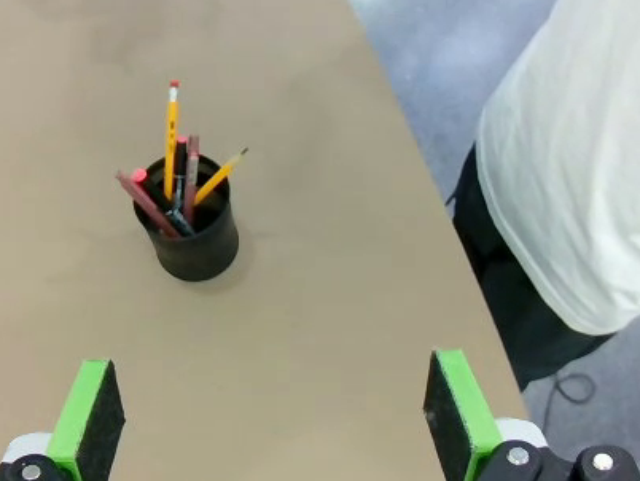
depth reading for the pen holder at (193, 241) = 469 mm
distance the spot at pixel (400, 35) to the red-ended pen at (180, 163) = 1664 mm
est. distance the spot at pixel (491, 440) to the pen holder at (193, 241) = 393 mm
which nearer the spot at pixel (233, 266) or the spot at pixel (363, 83) = the spot at pixel (233, 266)
the red-ended pen at (180, 163)/the spot at pixel (491, 440) farther from lens = the red-ended pen at (180, 163)
direct distance the spot at pixel (233, 266)–the spot at pixel (511, 480) = 474 mm
the spot at pixel (511, 480) or the spot at pixel (27, 410) farther away = the spot at pixel (27, 410)
